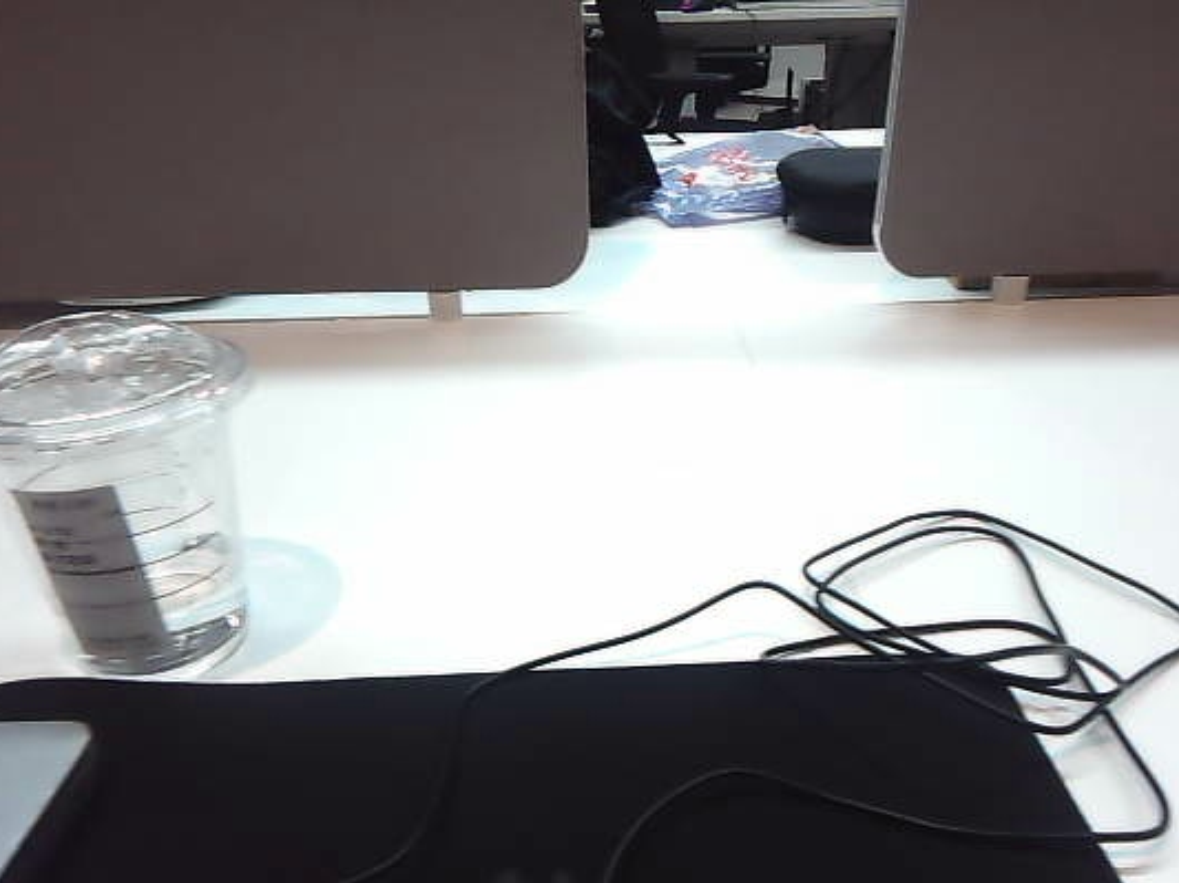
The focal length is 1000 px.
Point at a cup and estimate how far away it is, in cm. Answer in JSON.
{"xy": [94, 414], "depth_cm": 30.6}
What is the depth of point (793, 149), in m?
0.991
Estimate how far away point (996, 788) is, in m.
0.302
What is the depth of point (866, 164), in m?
0.845
